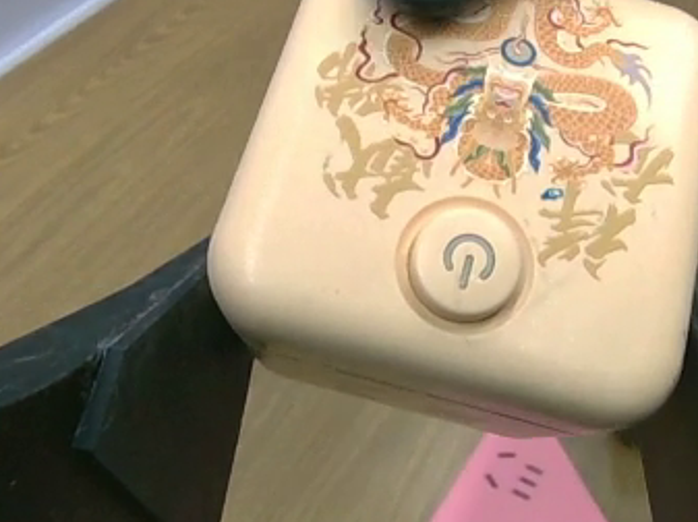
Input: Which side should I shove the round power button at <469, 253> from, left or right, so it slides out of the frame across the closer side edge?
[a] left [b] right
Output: a
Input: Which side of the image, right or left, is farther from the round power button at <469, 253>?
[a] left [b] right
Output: a
